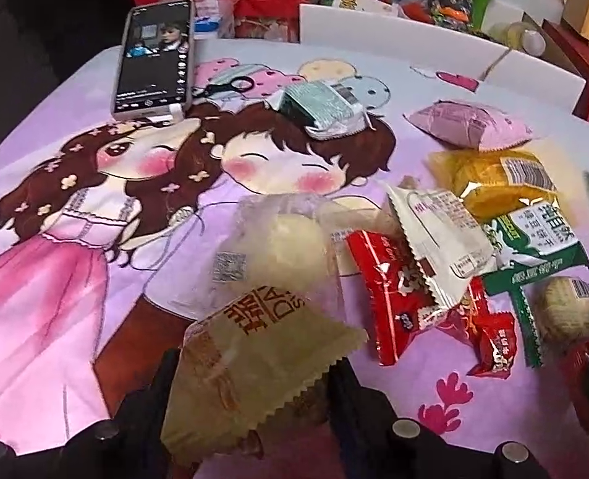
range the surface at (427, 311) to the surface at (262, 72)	11.8 inches
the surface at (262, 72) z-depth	14.5 inches
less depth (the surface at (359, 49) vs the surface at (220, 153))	the surface at (220, 153)
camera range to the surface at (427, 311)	6.8 inches
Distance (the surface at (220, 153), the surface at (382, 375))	7.6 inches
